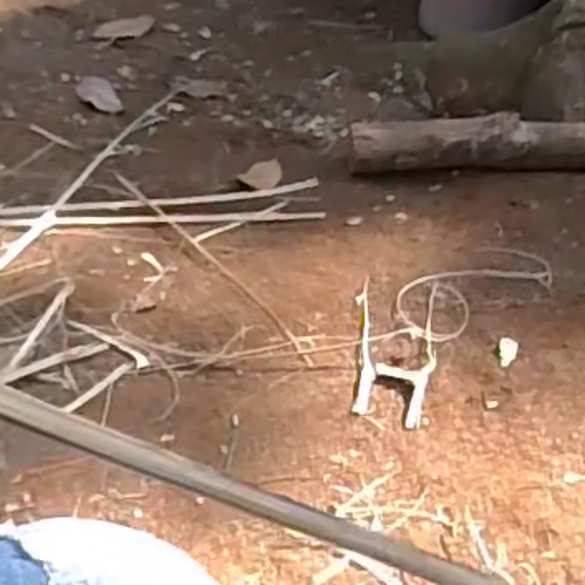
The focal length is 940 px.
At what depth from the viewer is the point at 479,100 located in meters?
1.545

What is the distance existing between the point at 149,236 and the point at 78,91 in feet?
1.358

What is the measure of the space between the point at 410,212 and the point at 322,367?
351 mm

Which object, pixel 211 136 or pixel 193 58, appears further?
pixel 193 58

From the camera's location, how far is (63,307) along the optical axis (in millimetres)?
1043

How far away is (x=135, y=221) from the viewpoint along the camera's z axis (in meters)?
1.217

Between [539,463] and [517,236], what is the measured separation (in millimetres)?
428

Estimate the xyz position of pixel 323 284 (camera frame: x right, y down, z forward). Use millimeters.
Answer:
(39, -10, 1125)

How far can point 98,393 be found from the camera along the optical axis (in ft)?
3.157

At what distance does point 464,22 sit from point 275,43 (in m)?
0.350

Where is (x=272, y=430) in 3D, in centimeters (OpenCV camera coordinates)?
(-1.9, 13.7, 92.6)

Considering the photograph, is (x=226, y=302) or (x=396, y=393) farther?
(x=226, y=302)

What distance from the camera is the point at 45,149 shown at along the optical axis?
1.371 metres

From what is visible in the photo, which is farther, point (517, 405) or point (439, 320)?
point (439, 320)

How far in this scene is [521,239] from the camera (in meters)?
1.239

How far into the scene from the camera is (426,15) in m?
1.746

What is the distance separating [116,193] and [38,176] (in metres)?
0.124

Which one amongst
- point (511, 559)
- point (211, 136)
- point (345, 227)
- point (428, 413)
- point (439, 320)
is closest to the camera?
point (511, 559)

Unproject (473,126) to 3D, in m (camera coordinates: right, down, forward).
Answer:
(0.255, -0.233, 1.315)

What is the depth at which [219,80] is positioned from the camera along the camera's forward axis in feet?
5.121

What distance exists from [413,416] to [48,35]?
3.430ft

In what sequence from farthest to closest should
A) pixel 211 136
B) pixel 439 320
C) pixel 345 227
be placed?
1. pixel 211 136
2. pixel 345 227
3. pixel 439 320

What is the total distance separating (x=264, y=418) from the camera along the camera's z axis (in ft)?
3.076
